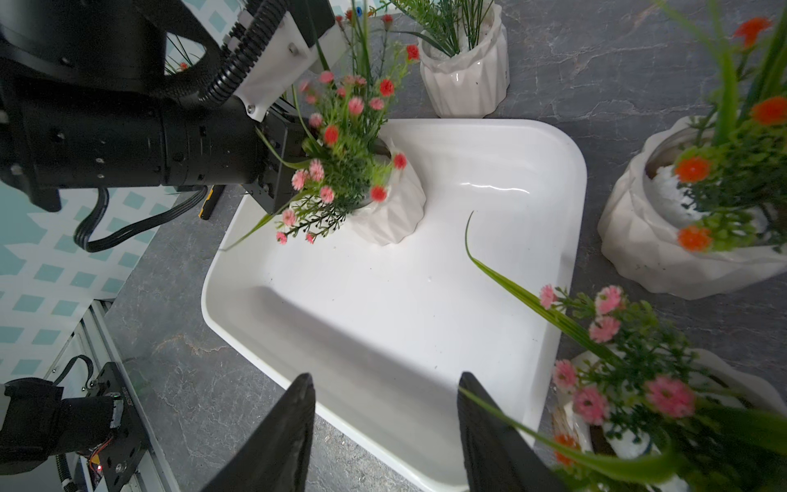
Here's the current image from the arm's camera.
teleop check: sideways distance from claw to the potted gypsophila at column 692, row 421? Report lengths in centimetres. Probably 8.4 cm right.
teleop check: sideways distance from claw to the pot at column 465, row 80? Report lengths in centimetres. Probably 7.6 cm right.
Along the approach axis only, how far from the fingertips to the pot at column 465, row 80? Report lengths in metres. Approximately 0.250 m.
